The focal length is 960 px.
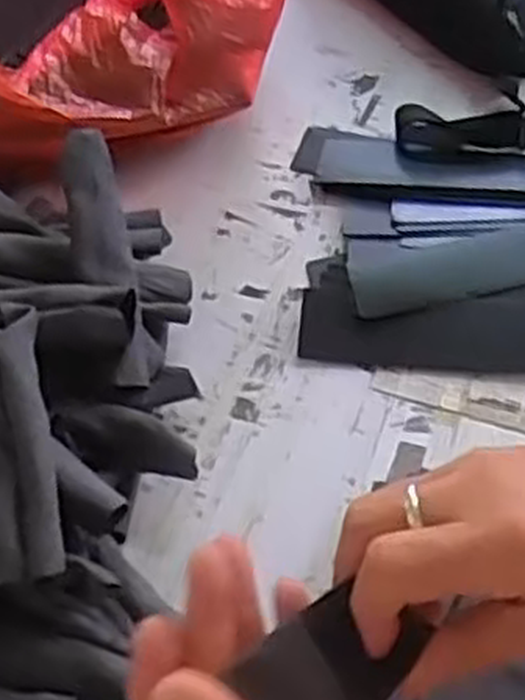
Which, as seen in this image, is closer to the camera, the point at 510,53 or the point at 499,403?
the point at 499,403

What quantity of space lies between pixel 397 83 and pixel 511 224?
0.17m

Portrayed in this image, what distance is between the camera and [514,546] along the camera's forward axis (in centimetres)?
31.4

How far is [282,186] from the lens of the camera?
0.67m

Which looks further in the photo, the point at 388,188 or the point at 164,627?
the point at 388,188

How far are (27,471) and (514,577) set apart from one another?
245 millimetres

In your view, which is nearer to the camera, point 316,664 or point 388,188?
point 316,664

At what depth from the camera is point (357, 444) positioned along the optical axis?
55.4cm

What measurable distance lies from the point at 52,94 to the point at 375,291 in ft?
0.81

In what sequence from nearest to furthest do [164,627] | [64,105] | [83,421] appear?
[164,627] → [83,421] → [64,105]

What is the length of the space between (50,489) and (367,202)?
11.45 inches

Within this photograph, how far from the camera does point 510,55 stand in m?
0.78

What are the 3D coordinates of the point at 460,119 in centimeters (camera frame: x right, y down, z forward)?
(14.5, -16.9, 68.4)

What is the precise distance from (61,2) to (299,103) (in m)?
0.25

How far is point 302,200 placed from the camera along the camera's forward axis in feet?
2.17

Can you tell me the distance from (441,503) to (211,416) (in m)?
0.26

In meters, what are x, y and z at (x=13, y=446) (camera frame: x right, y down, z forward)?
(-0.116, 0.043, 0.469)

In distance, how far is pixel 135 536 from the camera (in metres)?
0.54

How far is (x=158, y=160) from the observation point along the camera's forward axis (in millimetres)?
690

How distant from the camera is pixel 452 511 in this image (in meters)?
0.33

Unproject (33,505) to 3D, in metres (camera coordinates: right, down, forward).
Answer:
(-0.106, 0.070, 0.470)

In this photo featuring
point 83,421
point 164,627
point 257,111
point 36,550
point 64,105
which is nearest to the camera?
point 164,627

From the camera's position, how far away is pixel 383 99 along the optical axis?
27.87 inches
